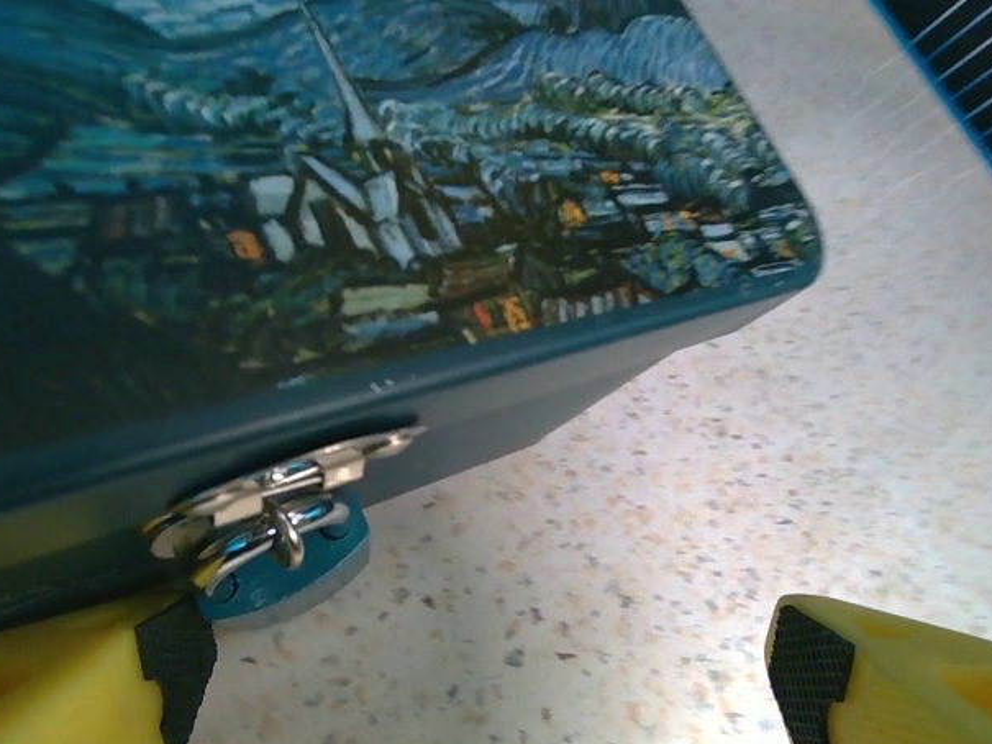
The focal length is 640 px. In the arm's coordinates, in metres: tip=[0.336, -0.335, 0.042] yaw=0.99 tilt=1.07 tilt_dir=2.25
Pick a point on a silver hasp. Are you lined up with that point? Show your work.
Silver hasp: pixel (304, 476)
Going straight down, the gripper lands at: (405, 650)
Offset right in the picture ≈ -0.034 m
Offset up in the picture ≈ 0.008 m
Picture right, in the arm's axes = (cos(yaw), sin(yaw)) = (cos(0.99), sin(0.99)) = (0.549, 0.836)
Picture up, in the arm's axes = (-sin(yaw), cos(yaw)) = (-0.836, 0.549)
Move = offset right × picture right + offset up × picture up = -0.034 × (0.549, 0.836) + 0.008 × (-0.836, 0.549) = (-0.025, -0.024) m
Target = tip + move = (0.336, -0.335) + (-0.025, -0.024) = (0.311, -0.359) m
Distance to move = √((-0.025)² + (-0.024)²) = 0.035 m
Lined up (within 0.02 m)? 0.035 ≥ 0.02, so no
